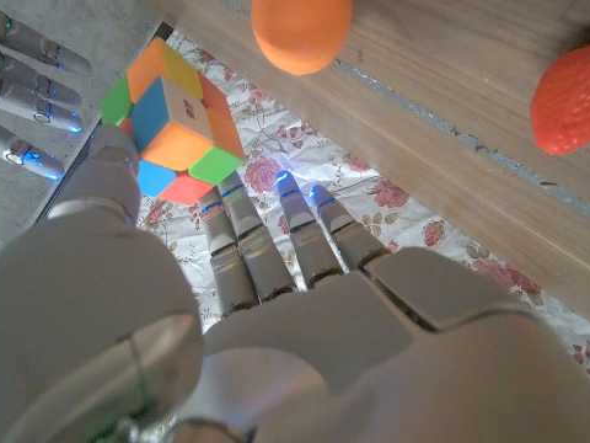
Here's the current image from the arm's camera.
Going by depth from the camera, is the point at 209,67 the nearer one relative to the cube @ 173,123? No
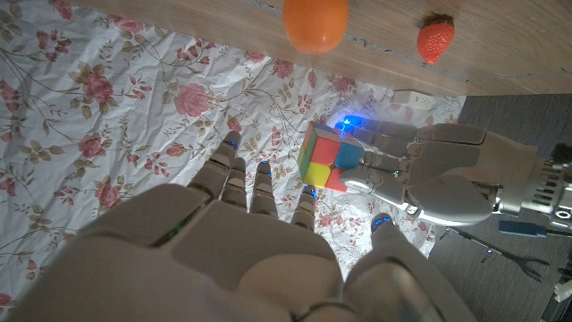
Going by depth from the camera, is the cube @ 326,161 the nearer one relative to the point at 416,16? Yes
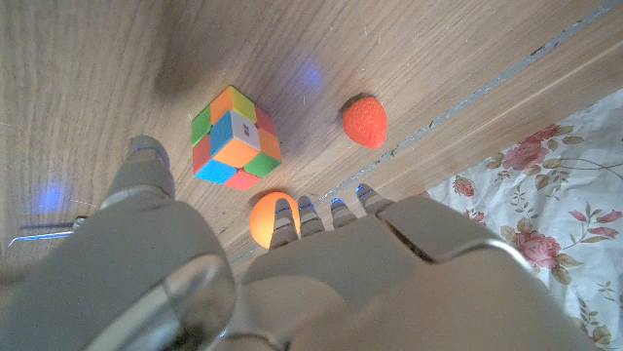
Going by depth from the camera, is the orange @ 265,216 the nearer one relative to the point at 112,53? No
